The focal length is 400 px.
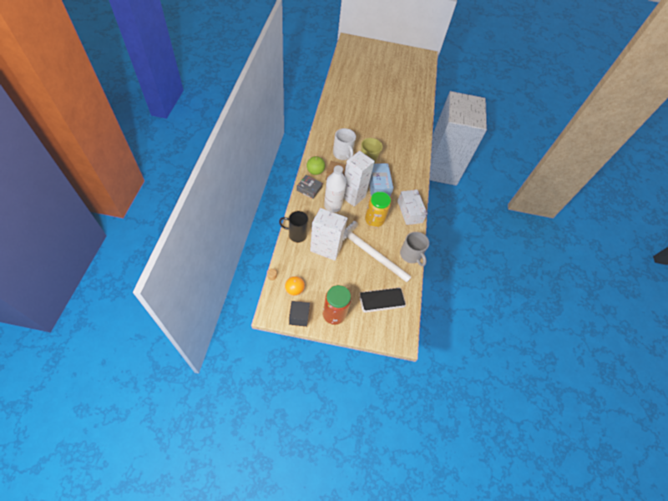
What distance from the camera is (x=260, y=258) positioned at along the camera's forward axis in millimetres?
2347

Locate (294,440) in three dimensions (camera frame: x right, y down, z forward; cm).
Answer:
(-18.4, 88.1, 186.5)

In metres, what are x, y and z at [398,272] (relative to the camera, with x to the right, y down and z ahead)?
(0.228, 0.078, 1.414)

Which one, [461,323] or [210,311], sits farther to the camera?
[461,323]

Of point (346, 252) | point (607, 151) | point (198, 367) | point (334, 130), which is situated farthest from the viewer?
point (607, 151)

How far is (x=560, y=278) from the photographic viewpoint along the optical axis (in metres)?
2.47

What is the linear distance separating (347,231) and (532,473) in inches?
58.25

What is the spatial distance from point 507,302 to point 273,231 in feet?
4.75

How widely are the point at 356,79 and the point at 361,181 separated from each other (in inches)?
31.17

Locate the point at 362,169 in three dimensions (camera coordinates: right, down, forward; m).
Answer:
(0.101, -0.282, 1.405)

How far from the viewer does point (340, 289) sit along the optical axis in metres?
1.22

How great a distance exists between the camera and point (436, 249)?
8.195 ft

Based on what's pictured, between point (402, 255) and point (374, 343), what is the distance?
350mm

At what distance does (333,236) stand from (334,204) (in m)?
0.23

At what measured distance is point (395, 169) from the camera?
169.8 centimetres

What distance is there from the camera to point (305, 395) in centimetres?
197.4

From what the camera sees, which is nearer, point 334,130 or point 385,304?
point 385,304

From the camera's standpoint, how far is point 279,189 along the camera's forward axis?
262.8cm

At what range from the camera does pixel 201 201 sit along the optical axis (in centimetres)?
155.0

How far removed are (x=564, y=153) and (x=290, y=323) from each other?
1.90 meters

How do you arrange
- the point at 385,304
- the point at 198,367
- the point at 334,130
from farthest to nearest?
1. the point at 198,367
2. the point at 334,130
3. the point at 385,304

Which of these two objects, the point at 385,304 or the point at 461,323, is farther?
the point at 461,323

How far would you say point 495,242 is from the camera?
8.425ft
